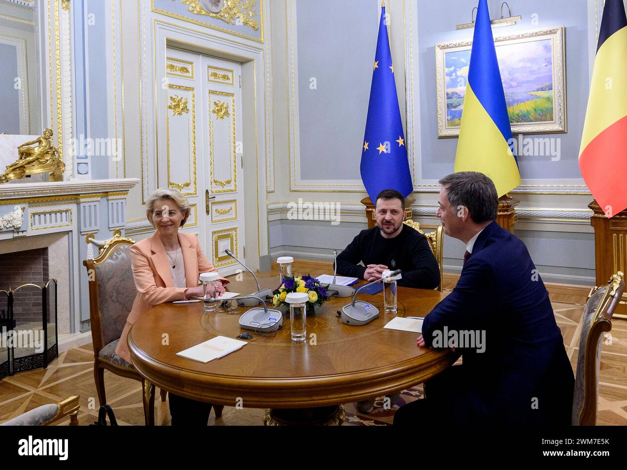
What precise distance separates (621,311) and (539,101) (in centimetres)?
197

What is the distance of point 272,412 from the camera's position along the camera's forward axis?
86.3 inches

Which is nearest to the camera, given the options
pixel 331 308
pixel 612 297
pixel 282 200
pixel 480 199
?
pixel 612 297

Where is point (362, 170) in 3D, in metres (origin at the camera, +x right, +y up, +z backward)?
(0.51, 0.67, -5.36)

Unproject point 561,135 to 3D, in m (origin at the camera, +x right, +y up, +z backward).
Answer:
(2.24, 0.90, -4.67)

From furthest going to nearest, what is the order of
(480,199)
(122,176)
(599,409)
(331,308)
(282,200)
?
(282,200) > (122,176) > (599,409) > (331,308) > (480,199)

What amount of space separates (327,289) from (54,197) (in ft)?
7.86

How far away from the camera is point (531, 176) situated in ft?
15.8

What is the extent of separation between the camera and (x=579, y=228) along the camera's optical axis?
15.3ft

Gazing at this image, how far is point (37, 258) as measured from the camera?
3782mm

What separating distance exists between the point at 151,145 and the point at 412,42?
2.83 metres

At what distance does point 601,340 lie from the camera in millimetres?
1392

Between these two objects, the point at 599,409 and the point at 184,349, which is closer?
the point at 184,349

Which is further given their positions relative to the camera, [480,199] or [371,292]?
[371,292]

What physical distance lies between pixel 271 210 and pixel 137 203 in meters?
1.95

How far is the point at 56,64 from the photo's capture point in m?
3.87

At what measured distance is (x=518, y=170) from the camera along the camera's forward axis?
4.72 m

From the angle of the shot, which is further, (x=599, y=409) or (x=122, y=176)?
(x=122, y=176)

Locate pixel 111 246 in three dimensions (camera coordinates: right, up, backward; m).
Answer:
(-1.00, -0.06, -2.56)

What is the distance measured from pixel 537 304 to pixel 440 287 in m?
1.24

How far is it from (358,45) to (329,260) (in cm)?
247

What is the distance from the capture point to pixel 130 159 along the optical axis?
15.1 ft

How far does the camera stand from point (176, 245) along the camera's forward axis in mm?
2590
